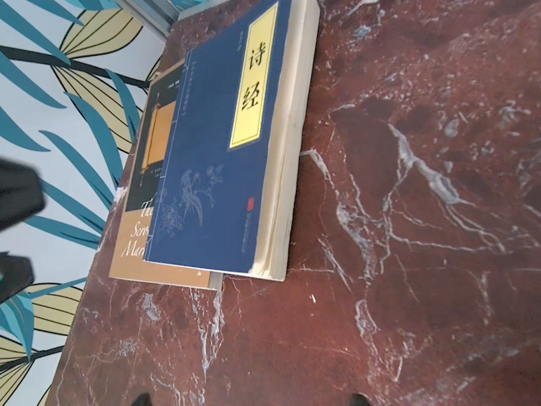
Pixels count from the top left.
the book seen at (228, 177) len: 185 mm
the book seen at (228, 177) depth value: 209 mm
